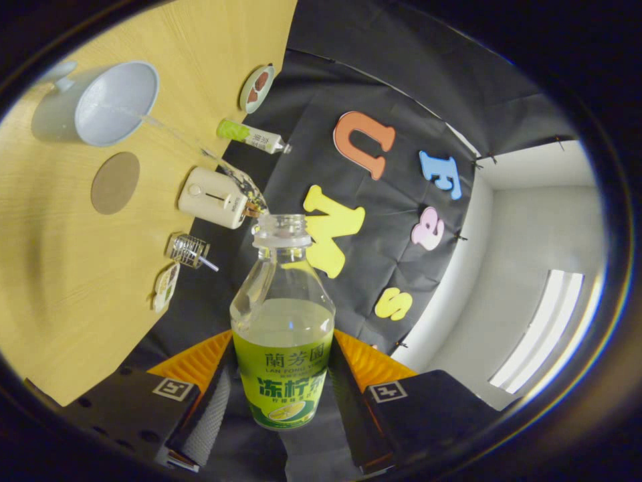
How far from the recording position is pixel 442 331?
4.448 ft

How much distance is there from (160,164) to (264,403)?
44.2cm

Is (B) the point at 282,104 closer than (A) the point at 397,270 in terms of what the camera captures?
Yes

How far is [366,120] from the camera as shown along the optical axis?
29.73 inches

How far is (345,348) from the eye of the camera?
109mm

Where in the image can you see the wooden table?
(53, 288)

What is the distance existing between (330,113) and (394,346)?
56.49 inches

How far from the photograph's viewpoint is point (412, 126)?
0.836 metres

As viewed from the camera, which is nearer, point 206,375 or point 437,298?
point 206,375

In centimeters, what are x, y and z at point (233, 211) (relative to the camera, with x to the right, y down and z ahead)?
(-18.3, -7.4, 42.8)

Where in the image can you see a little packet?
(166,288)

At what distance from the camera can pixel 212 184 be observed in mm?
413

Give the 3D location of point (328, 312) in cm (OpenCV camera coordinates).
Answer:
(0.5, 4.3, 10.9)

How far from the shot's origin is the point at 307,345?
0.308ft

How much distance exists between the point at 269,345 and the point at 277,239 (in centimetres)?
6.0

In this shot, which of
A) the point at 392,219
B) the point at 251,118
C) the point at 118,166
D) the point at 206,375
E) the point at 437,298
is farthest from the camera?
the point at 437,298

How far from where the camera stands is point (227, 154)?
61.8cm

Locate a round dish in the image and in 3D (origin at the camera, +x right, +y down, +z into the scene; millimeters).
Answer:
[256,87], at (-161, -522, 451)

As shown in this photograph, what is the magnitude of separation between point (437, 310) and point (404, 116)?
1.344 meters

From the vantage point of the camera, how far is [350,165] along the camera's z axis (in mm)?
780

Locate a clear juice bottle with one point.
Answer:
(283, 321)

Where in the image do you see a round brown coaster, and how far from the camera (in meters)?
(115, 182), 0.189 meters

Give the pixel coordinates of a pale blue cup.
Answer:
(110, 104)
